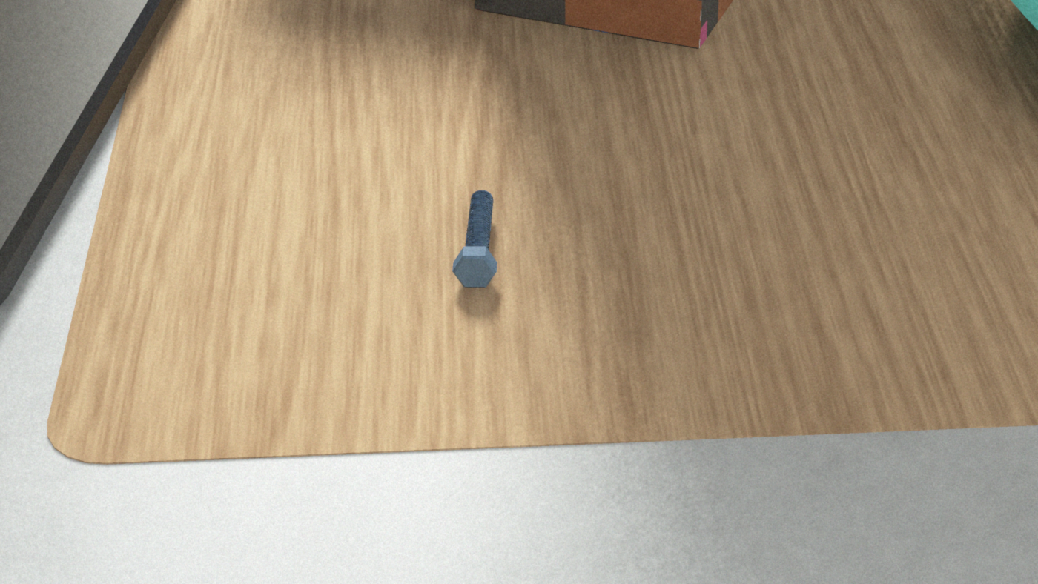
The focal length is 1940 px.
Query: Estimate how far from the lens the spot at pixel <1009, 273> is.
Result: 0.396 m
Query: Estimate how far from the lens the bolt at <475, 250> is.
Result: 0.391 m
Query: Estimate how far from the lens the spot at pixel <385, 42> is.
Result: 0.481 m
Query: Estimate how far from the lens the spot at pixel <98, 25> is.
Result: 0.469 m
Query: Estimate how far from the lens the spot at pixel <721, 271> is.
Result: 0.397 m
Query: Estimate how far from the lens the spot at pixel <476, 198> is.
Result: 0.411 m
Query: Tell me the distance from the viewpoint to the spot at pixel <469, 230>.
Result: 0.401 m
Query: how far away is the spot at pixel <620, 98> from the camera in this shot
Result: 0.457 m
